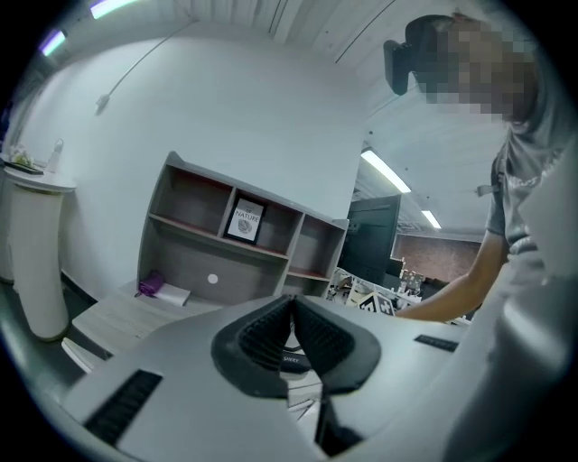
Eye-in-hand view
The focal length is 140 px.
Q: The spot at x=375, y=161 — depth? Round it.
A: 61 in
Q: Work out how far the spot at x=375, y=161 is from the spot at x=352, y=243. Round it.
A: 49 in
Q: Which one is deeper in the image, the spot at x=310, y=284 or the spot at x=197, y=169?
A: the spot at x=310, y=284
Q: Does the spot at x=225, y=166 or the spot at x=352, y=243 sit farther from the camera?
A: the spot at x=352, y=243
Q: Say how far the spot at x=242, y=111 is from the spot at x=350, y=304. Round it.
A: 136 in
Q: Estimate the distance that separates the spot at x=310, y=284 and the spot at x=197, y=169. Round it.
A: 33 in
